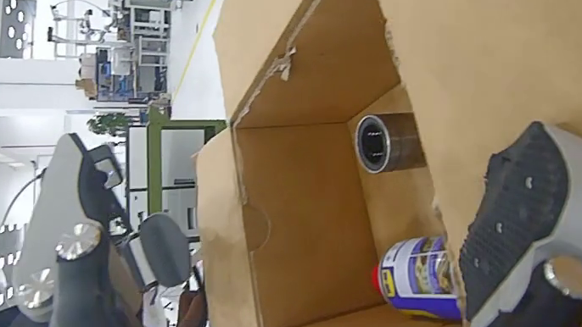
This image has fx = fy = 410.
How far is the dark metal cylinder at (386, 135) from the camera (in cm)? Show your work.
Real span ≈ 5.2 cm
Edges: (384, 114), (392, 172)
Span in the image = √((392 - 384)² + (172 - 114)²) = 59 px
Distance = focal length × real span / span in the image = 410 × 5.2 / 59 = 36.1 cm
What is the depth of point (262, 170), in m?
0.471
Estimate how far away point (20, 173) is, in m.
6.533
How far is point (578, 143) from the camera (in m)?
0.084
